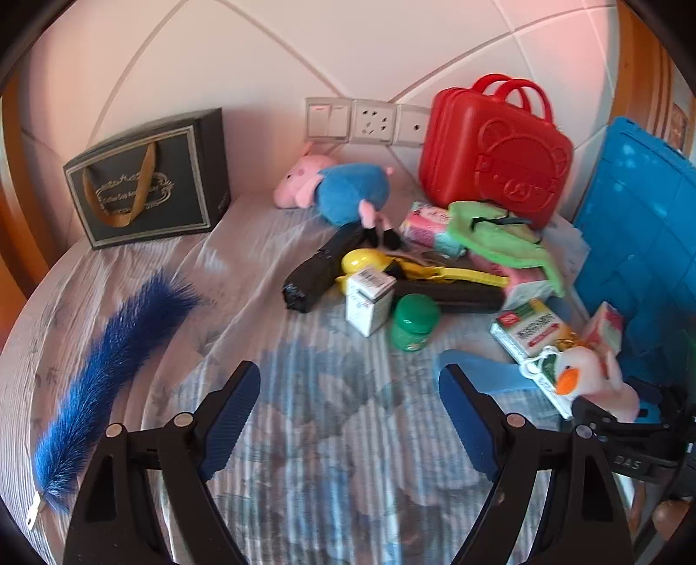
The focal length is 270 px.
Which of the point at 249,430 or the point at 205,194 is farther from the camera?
the point at 205,194

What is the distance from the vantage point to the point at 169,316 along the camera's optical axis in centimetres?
24.2

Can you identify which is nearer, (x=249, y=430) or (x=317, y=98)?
(x=249, y=430)

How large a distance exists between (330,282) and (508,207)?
359mm

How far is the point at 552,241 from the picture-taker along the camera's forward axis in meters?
0.437

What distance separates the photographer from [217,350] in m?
0.220

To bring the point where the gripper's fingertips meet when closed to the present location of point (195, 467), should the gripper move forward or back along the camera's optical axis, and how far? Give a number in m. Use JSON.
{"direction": "back", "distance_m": 0.079}

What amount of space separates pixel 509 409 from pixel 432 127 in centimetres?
44.2

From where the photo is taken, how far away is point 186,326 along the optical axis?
244 mm

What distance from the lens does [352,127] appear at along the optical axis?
0.412 meters

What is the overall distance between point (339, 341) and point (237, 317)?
4.08 inches

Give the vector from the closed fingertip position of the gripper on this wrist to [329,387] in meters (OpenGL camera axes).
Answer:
(-0.014, -0.048, -0.092)

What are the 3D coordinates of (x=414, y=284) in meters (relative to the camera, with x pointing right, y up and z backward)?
(0.071, 0.009, -0.273)

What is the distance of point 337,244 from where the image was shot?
31.7 cm

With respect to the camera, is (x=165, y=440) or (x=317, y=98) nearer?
(x=165, y=440)

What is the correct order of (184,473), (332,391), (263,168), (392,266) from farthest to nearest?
(263,168) → (392,266) → (332,391) → (184,473)

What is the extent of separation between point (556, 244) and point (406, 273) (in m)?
0.419

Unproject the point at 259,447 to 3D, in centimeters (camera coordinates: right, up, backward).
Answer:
(-6.8, -12.2, -17.8)

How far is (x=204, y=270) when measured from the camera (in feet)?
0.997

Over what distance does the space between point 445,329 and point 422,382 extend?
2.88 inches

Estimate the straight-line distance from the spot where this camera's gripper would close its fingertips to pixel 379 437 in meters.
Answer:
0.107

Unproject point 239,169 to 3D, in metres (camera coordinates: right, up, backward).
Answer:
(-0.193, 0.224, -0.420)

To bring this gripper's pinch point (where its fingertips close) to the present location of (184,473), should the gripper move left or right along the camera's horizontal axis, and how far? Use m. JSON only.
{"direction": "left", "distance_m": 0.041}

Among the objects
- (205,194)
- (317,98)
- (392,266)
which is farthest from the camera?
(317,98)

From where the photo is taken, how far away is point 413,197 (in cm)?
48.9

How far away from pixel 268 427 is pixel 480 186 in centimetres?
44.1

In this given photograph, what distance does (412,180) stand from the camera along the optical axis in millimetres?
516
